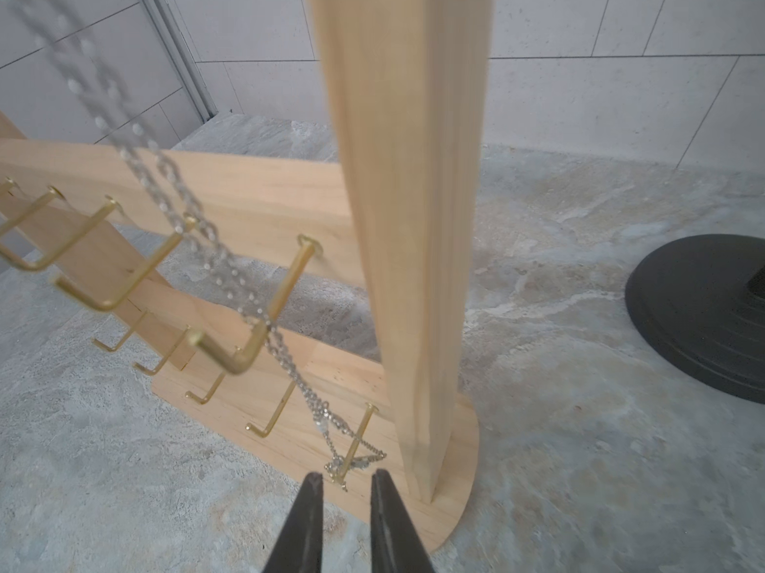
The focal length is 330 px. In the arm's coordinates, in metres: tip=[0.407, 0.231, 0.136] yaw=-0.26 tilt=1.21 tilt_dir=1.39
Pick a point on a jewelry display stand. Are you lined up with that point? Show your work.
Jewelry display stand: pixel (402, 240)
Going straight down, the gripper lands at: (394, 549)
Error right in the picture ~ 0.024 m
Error up in the picture ~ 0.012 m
Picture right, in the arm's axes = (cos(yaw), sin(yaw)) = (cos(-0.26), sin(-0.26)) = (0.966, -0.257)
Picture up, in the arm's axes = (-sin(yaw), cos(yaw)) = (0.257, 0.966)
Move = error right * picture right + error up * picture up = 0.024 * (0.966, -0.257) + 0.012 * (0.257, 0.966) = (0.026, 0.005) m
New position = tip + move = (0.407, 0.231) + (0.026, 0.005) = (0.433, 0.236) m
Length of the move = sqrt(0.026**2 + 0.005**2) = 0.026 m
Lined up (within 0.02 m)? 0.026 >= 0.02, so no
